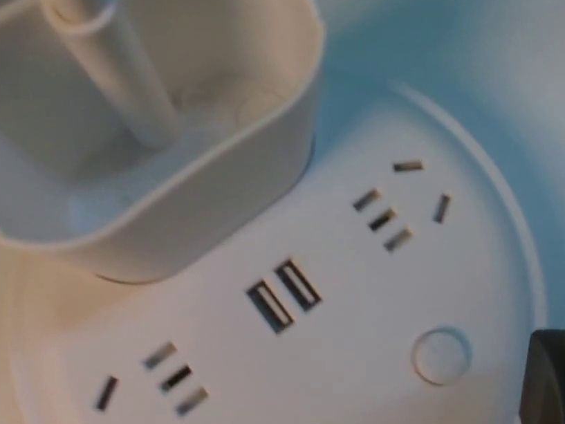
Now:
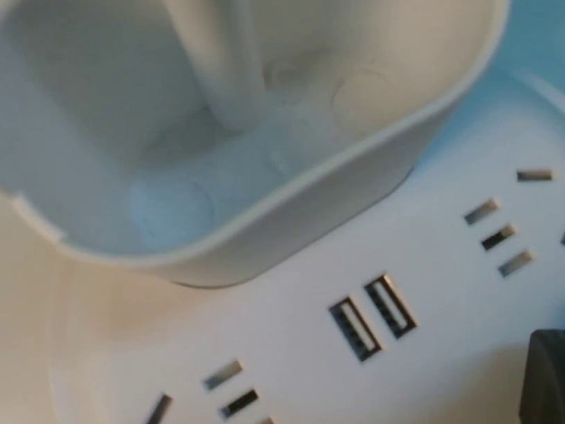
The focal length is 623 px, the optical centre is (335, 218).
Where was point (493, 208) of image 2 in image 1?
[376, 196]
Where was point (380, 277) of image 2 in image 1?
[287, 261]
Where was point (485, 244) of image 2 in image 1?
[372, 226]
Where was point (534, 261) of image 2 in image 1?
[413, 236]
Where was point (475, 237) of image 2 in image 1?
[363, 221]
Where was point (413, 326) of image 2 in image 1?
[319, 300]
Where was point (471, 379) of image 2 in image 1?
[364, 338]
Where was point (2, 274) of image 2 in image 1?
out of view
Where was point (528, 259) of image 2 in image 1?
[408, 235]
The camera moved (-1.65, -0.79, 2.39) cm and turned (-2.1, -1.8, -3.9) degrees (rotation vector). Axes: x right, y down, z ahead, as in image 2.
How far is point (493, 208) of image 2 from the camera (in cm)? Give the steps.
Same point in image 1: (376, 196)
Lens distortion: small
Corrected for the turn = (376, 196) rotated by (2.1, 1.8, 3.9) degrees = (398, 177)
Parallax in x = 398 - 493 = -95 px
Pixels from centre = 398 - 335 = 63 px
Depth = (focal length · move right - pixels from centre · move ahead) / parallax = (623 · (-1.65) - 63 · 2.39) / (-95) = (-1027.95 - 150.57) / (-95) = -1178.52 / (-95) = 12.4 cm
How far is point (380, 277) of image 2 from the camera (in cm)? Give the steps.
Same point in image 1: (287, 261)
Lens distortion: small
Corrected for the turn = (287, 261) rotated by (2.1, 1.8, 3.9) degrees = (305, 235)
Parallax in x = 305 - 380 = -75 px
Pixels from centre = 305 - 335 = -30 px
Depth = (focal length · move right - pixels from centre · move ahead) / parallax = (623 · (-1.65) - (-30) · 2.39) / (-75) = (-1027.95 - (-71.7)) / (-75) = -956.25 / (-75) = 12.8 cm
